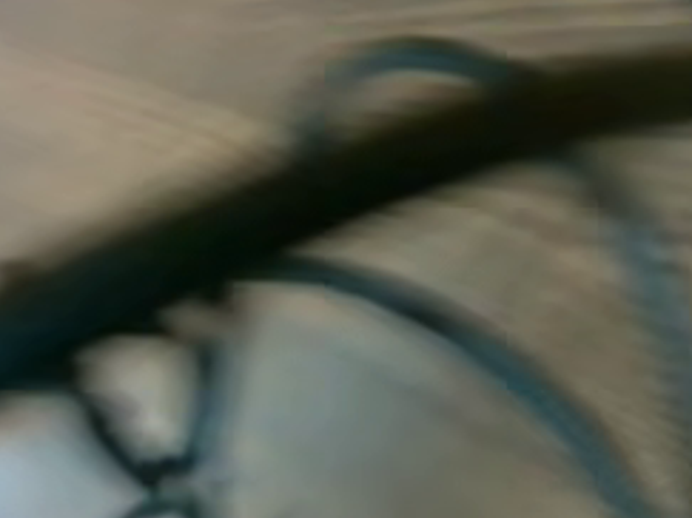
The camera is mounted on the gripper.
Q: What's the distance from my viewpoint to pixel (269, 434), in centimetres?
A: About 37.7cm
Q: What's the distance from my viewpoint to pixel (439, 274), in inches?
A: About 10.8in
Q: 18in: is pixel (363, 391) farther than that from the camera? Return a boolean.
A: False
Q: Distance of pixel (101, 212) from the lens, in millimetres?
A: About 443mm
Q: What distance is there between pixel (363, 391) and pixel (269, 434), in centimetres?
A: About 7.2cm
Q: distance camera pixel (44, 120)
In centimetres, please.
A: About 46.6cm
